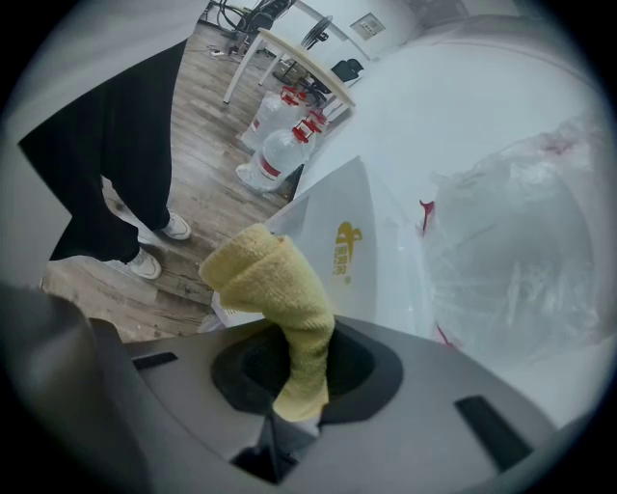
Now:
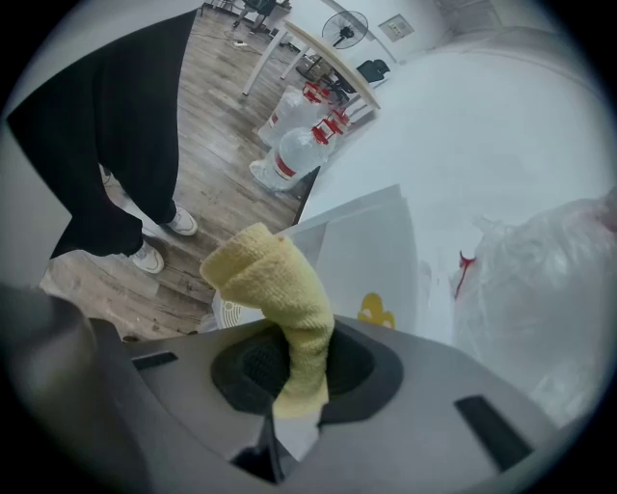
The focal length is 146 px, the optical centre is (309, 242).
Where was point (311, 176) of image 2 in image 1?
[296, 174]
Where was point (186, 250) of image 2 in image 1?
[182, 254]
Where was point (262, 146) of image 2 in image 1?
[246, 150]
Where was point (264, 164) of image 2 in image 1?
[250, 167]
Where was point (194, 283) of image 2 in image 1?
[192, 285]
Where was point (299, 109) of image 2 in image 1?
[279, 113]
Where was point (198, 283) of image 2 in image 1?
[195, 285]
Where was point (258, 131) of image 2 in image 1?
[241, 137]
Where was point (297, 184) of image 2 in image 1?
[282, 184]
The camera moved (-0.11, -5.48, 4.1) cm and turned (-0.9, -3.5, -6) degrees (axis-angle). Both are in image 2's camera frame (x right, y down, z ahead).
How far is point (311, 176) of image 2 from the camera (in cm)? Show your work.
Same point in image 1: (296, 174)
Lens distortion: small
Corrected for the turn = (296, 174) rotated by (0.9, 3.5, 6) degrees = (312, 171)
Shift in y = 171 − 176 = -5 px, too small to triangulate
Depth ≈ 120.1 cm
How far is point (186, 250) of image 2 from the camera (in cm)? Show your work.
Same point in image 1: (182, 254)
Lens distortion: too large to triangulate
Depth ≈ 59.2 cm
